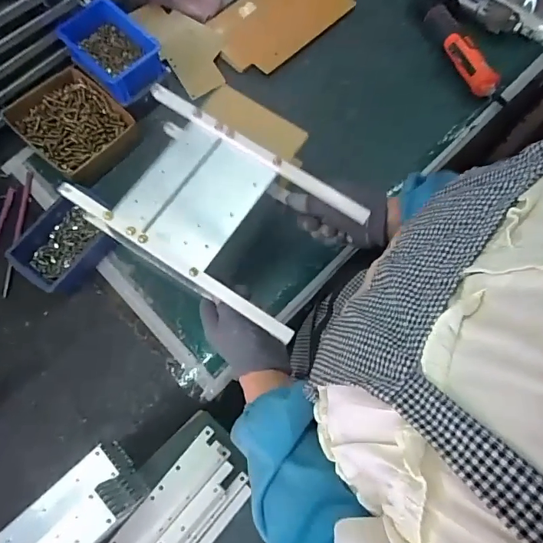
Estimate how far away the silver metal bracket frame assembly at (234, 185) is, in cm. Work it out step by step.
Edge pixels: (58, 192), (293, 335)
True size ≈ 30.0 cm
Size in the image = √((293 − 58)² + (335 − 192)²) = 275 px
Focal length ≈ 430 px
Distance from the camera = focal length × true size / size in the image = 430 × 30.0 / 275 = 46.9 cm
